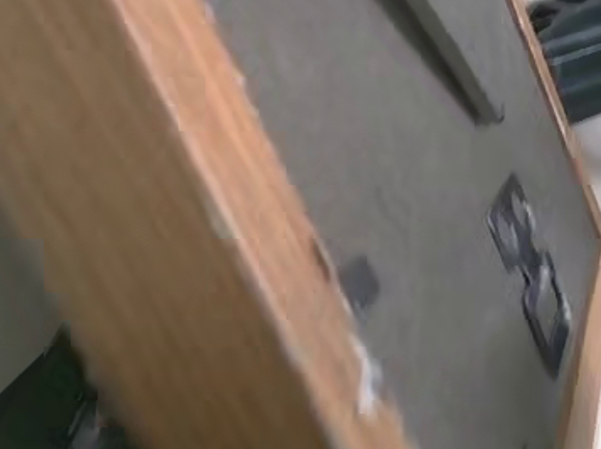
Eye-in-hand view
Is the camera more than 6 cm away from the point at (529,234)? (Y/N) Y.
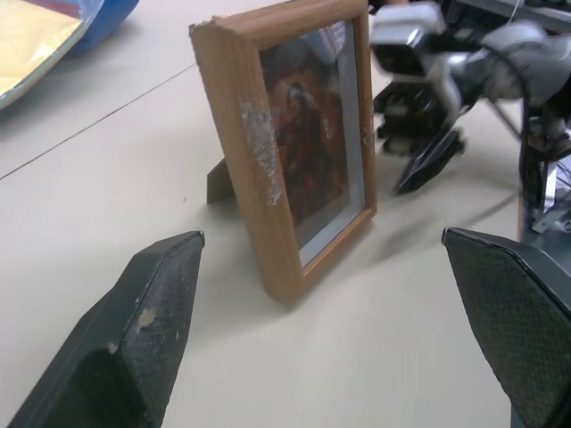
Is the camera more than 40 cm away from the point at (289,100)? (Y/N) N.
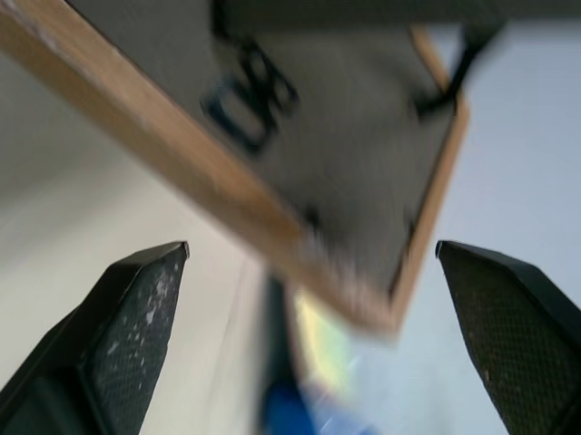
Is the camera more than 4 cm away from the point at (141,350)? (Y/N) Y.
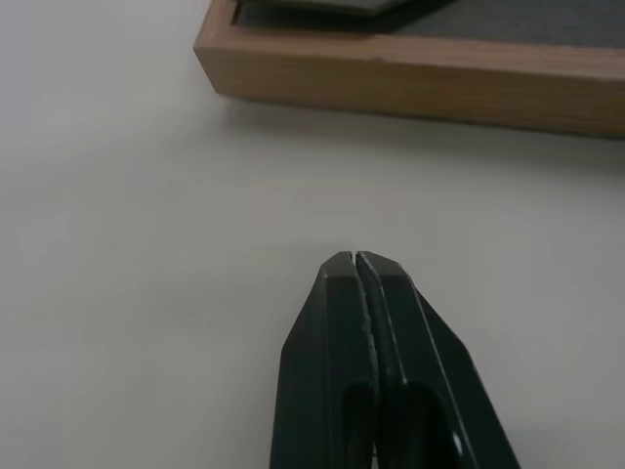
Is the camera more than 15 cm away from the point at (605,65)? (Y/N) N.
